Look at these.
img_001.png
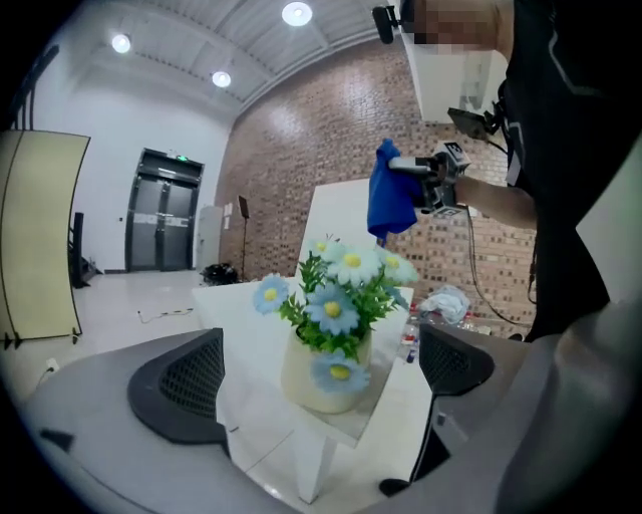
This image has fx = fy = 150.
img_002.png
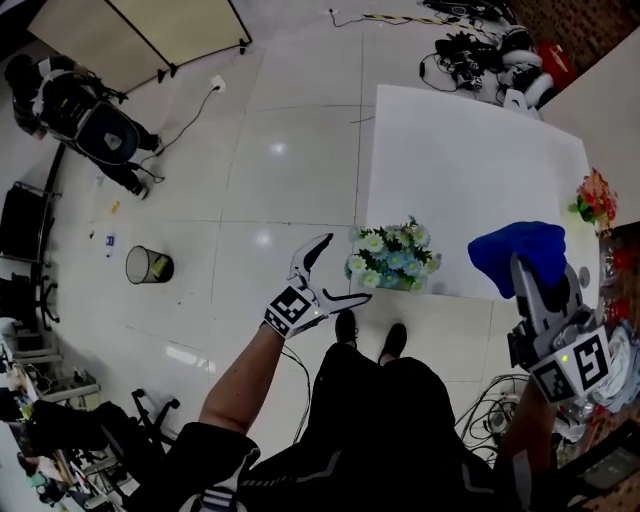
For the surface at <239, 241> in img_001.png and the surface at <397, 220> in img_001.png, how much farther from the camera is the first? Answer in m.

2.69m

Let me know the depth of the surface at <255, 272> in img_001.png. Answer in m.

2.65m

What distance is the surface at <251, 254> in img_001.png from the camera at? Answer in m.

2.72m

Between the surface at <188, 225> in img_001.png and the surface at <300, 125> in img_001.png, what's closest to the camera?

the surface at <300, 125> in img_001.png

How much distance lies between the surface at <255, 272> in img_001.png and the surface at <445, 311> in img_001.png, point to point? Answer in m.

2.79m

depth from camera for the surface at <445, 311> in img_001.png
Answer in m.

0.96m

